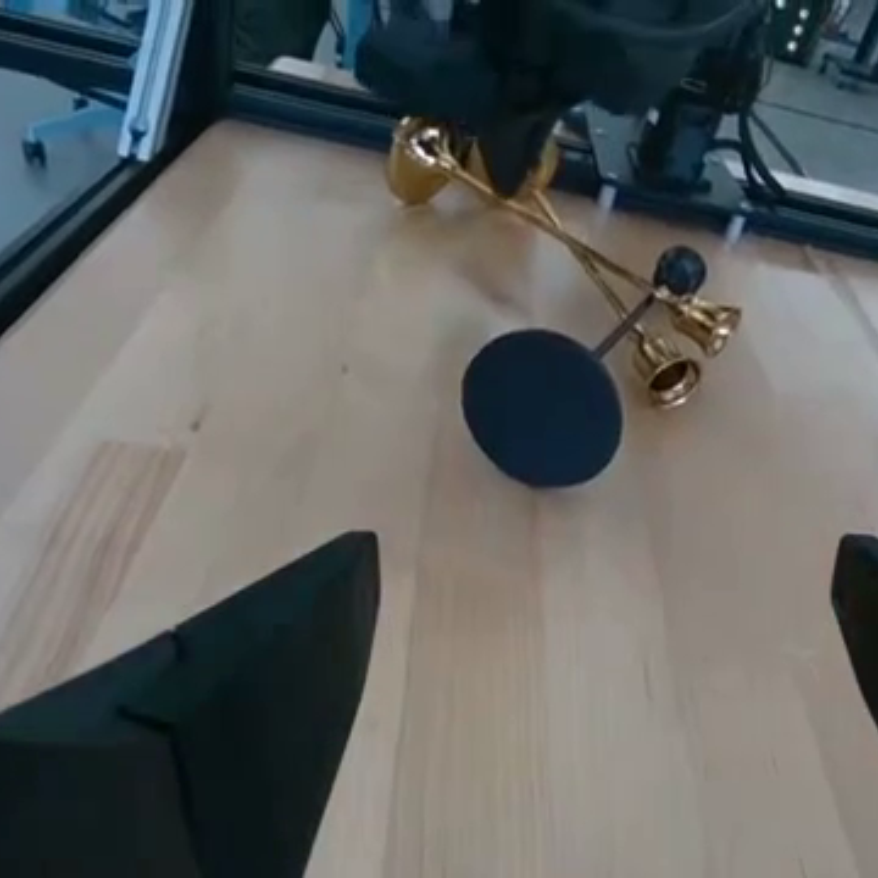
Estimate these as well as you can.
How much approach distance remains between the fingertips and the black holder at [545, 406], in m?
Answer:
0.205 m
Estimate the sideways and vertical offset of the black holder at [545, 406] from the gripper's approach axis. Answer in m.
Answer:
left 0.010 m, down 0.045 m
